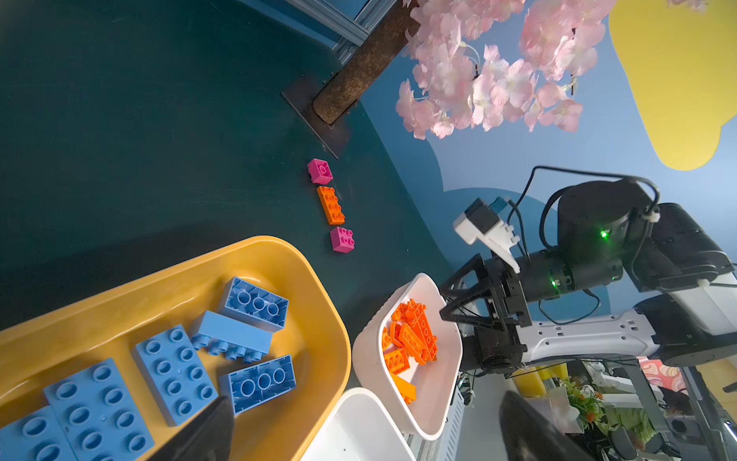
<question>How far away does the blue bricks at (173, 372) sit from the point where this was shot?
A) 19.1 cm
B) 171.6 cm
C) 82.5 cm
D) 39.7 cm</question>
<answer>A</answer>
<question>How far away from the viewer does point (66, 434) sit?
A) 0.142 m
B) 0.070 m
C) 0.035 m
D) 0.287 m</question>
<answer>A</answer>
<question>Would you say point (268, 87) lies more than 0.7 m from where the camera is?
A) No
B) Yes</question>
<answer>A</answer>
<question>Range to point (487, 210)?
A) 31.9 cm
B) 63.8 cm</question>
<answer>A</answer>
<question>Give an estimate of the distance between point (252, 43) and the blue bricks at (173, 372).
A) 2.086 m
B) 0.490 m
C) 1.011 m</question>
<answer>B</answer>
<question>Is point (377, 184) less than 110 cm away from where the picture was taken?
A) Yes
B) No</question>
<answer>A</answer>
